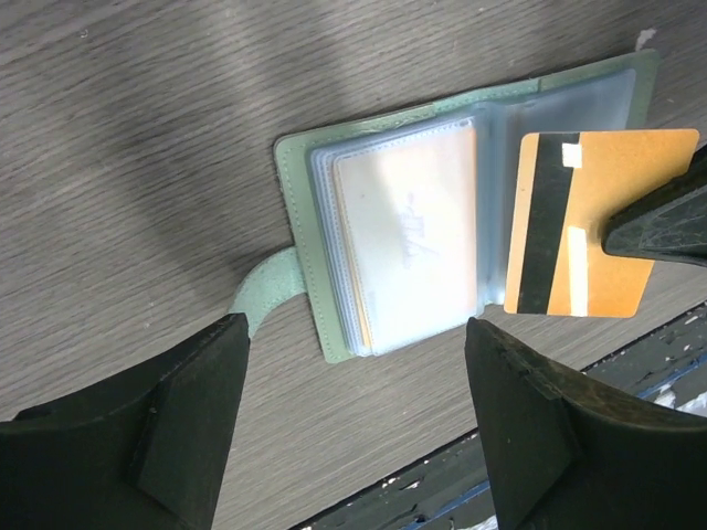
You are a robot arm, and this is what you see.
[request] What is the direct line distance between the spot at [299, 303] and the spot at [116, 452]? Answer in cm. Number only.
[reply] 12.6
[request] The spot at [85, 489] is how far from the camera? Answer in cm. Number only.
[reply] 6.4
[request] Tell me how far into the scene the spot at [116, 452] sits, measured from the camera. Answer in cm. Number only.
[reply] 7.1
